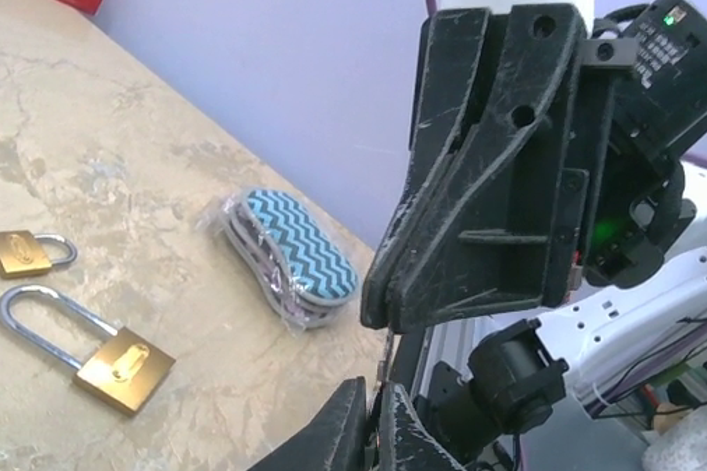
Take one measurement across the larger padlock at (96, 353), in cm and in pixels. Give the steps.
Actual size ~ 11.6 cm
Edges: (1, 296), (156, 389)
Apparent size = sqrt((156 - 1)**2 + (389 - 296)**2) = 181 px
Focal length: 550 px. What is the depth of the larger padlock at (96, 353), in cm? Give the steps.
Depth = focal length * actual size / apparent size = 550 * 11.6 / 181 = 35.2 cm
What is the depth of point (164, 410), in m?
0.389
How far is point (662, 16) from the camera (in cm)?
23.5
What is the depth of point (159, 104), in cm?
64.4
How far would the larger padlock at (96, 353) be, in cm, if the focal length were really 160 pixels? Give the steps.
Depth = focal length * actual size / apparent size = 160 * 11.6 / 181 = 10.3 cm
